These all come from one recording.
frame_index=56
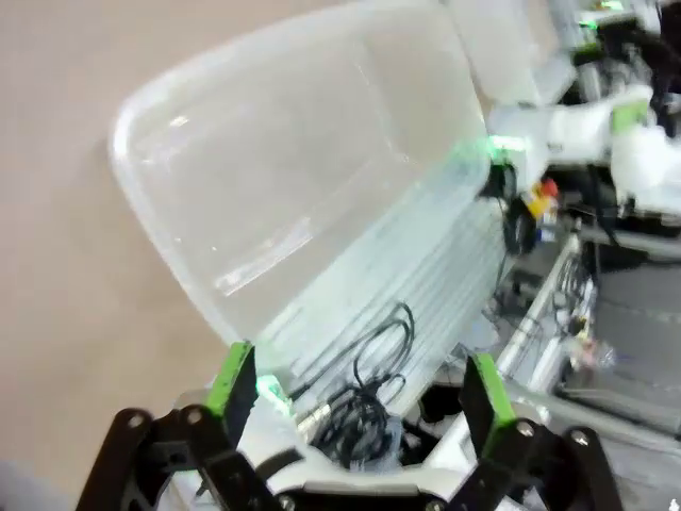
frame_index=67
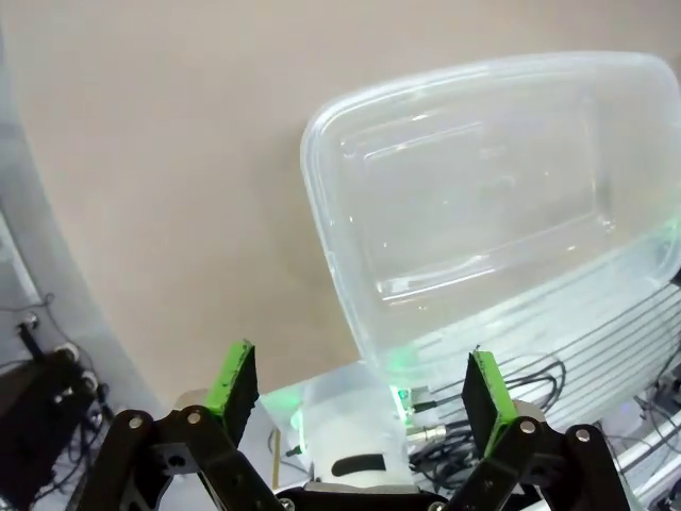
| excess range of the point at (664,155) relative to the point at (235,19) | 63 millimeters |
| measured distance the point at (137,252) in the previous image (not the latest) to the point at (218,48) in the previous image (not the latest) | 191 millimeters |
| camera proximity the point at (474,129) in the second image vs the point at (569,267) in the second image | the point at (474,129) in the second image |
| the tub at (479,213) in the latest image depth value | 343 millimeters |
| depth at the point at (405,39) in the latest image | 291 millimeters |
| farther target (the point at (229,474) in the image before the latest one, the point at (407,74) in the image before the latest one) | the point at (407,74) in the image before the latest one |
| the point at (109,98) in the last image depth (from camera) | 284 millimeters |
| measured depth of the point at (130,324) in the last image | 353 millimeters |
